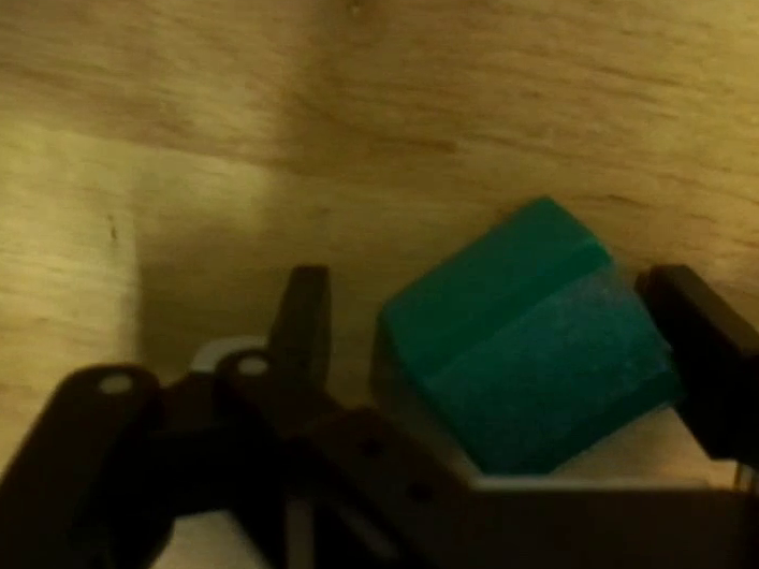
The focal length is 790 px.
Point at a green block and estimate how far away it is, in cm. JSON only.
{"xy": [537, 354], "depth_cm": 13.9}
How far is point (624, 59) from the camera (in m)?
0.155
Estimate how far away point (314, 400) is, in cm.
11.0
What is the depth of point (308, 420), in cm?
10.3
